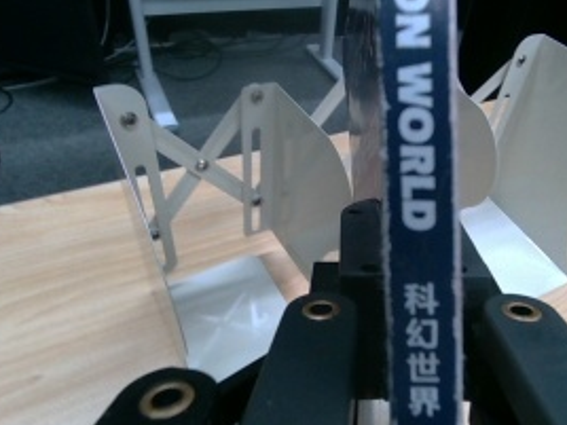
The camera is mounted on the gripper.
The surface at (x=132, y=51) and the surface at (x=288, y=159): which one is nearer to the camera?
The surface at (x=288, y=159).

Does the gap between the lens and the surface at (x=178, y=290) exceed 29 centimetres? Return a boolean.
True

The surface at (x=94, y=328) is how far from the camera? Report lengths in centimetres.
About 34.1 centimetres.

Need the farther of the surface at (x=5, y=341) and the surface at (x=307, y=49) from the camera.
The surface at (x=307, y=49).

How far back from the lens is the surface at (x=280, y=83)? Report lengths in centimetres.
About 190.7 centimetres.

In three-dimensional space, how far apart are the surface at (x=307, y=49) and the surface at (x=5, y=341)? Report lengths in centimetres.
About 203.0 centimetres.

